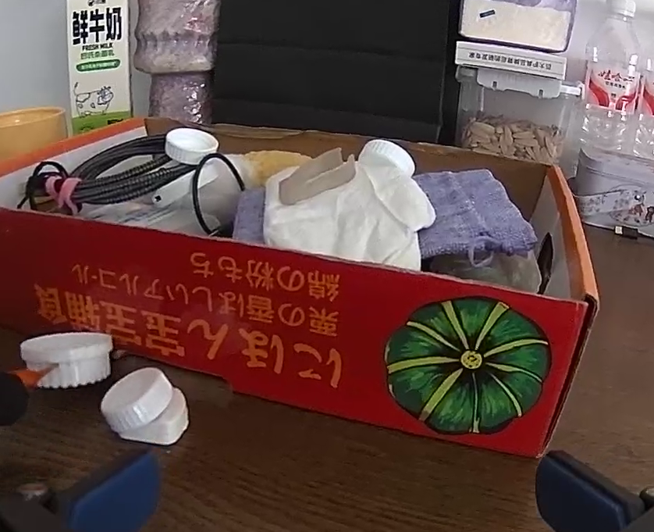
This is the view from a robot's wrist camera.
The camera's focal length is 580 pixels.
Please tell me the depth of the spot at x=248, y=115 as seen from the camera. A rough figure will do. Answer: 63cm, roughly.
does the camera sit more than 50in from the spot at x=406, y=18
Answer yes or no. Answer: No.
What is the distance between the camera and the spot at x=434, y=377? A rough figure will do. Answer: 21cm or so.
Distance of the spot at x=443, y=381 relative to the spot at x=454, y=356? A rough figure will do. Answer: My estimate is 1cm.
